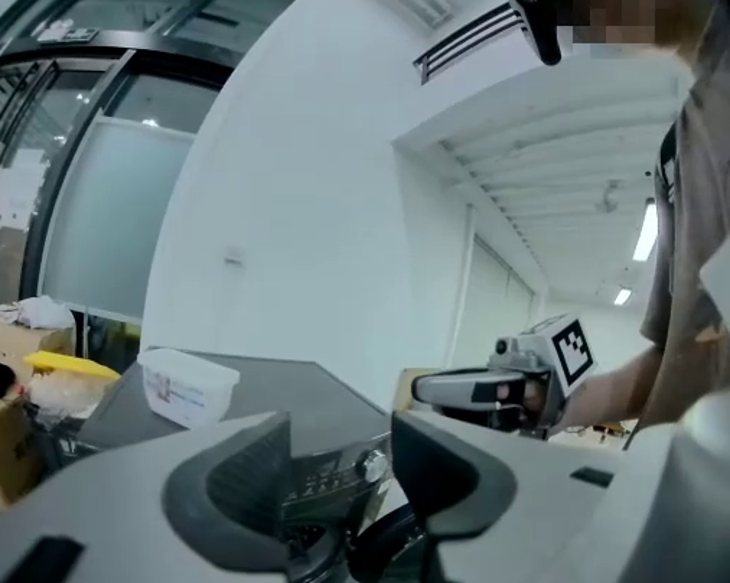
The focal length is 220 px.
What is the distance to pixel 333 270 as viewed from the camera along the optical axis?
4.088 feet

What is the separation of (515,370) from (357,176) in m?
1.395

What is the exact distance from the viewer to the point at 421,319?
5.795 ft

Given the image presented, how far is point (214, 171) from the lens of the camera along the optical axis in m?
0.835

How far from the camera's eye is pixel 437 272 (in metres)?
1.867

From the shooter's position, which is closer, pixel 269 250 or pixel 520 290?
pixel 269 250

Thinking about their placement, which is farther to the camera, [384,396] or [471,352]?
[471,352]

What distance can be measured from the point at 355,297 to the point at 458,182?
1553 millimetres

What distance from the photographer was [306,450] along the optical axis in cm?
27.6

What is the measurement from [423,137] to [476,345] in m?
2.472

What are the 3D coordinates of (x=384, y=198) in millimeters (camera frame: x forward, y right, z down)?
(1451, 140, -640)

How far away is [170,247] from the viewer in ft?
2.451

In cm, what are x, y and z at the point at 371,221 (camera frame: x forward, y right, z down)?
(139.1, 4.6, -45.5)

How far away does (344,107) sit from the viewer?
4.009ft

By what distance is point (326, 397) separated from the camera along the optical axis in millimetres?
496

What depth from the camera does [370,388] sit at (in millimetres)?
1468

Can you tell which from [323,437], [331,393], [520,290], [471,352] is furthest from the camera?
[520,290]

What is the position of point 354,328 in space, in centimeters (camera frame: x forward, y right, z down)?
(135.2, -6.6, 23.2)

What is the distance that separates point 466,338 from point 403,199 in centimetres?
181.9

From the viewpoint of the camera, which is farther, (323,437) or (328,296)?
(328,296)

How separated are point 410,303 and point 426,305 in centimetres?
20.6

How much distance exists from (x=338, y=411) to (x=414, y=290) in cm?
135.1

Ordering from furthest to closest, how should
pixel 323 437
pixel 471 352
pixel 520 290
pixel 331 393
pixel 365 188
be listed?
pixel 520 290, pixel 471 352, pixel 365 188, pixel 331 393, pixel 323 437
